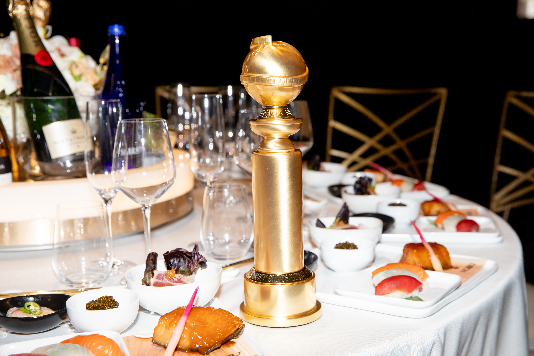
Prompt: How long is the white ceramic bowl near (174, 292) in actual size? Tell me briefly.
Response: 94 mm or so.

Prompt: Which is the more faraway one, the champagne flute near (104, 158) or the golden globe trophy? Tell me briefly.
Response: The champagne flute, I'd say.

Prompt: larger object among the golden globe trophy and the square white plate near (428, 292)? Answer in a sentence.
Response: my pick is the golden globe trophy

Prompt: What would the champagne flute near (104, 158) measure tip to tip? Answer in a sentence.
Response: I'd put the champagne flute near (104, 158) at 221 mm.

Prompt: Need depth of the square white plate near (428, 292) from the camera. Tell me briefly.
Response: Roughly 843 mm.

Prompt: What's the straight distance from the white ceramic bowl near (174, 292) over to the square white plate near (428, 292)? Tell me briefly.
Response: Estimated: 277 mm.

